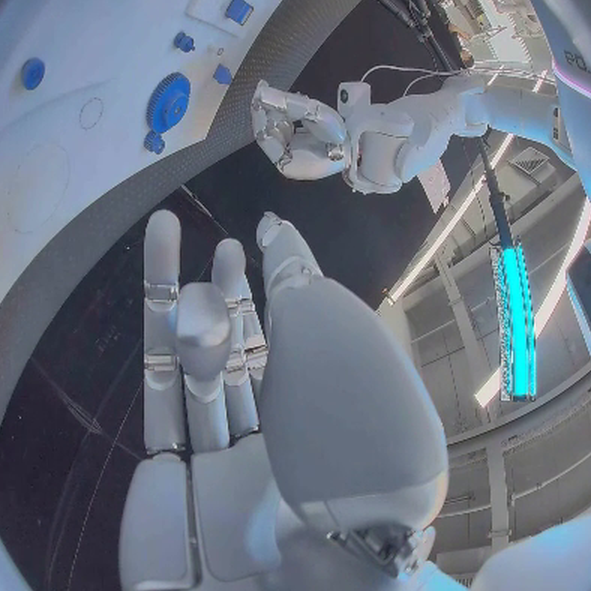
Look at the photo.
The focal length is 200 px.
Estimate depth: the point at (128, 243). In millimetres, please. About 666 mm.
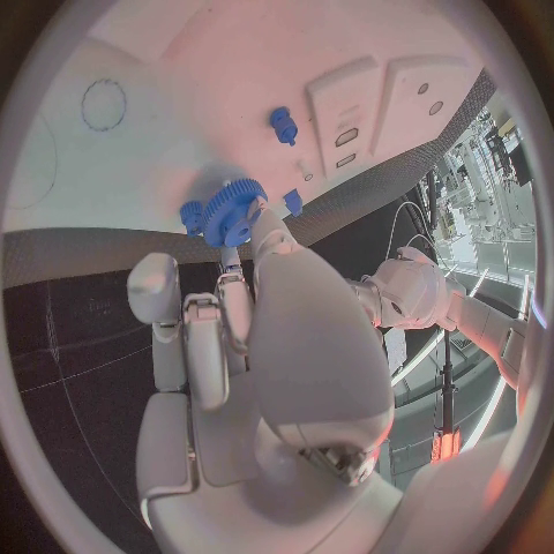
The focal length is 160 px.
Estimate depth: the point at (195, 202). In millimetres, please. About 123 mm.
